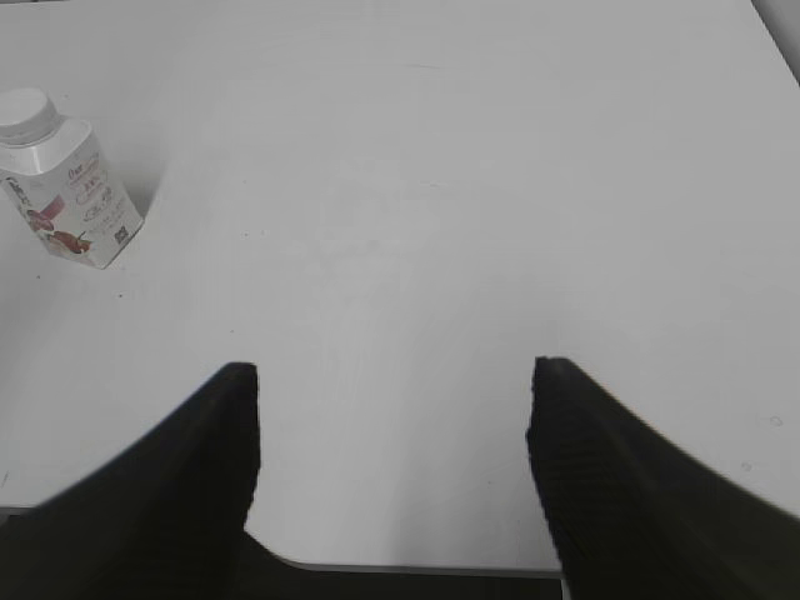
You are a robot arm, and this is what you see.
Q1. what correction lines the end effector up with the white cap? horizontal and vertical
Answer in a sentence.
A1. Adjust 210 millimetres to the left and 10 millimetres up.

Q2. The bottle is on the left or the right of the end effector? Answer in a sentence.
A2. I'm going with left.

